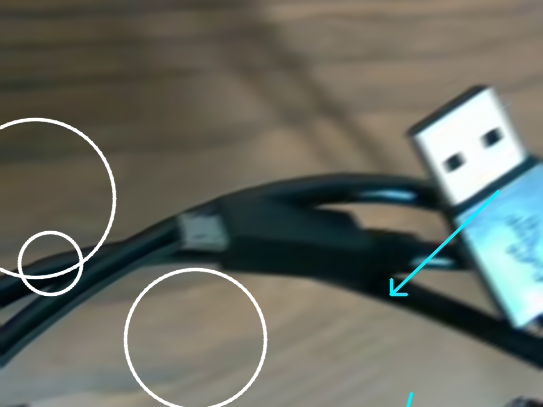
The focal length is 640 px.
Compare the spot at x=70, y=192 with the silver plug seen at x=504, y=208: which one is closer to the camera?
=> The silver plug seen at x=504, y=208.
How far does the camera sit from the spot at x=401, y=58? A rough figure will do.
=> I'd say 20 centimetres.
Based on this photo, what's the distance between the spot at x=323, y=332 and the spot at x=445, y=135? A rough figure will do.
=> I'd say 10 centimetres.
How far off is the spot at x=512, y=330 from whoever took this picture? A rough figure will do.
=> Close to 9 centimetres.
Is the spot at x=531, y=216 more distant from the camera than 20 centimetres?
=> No
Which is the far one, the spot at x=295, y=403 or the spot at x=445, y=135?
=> Farther: the spot at x=295, y=403
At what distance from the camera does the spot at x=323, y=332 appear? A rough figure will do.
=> The camera is 18 centimetres from the spot at x=323, y=332.
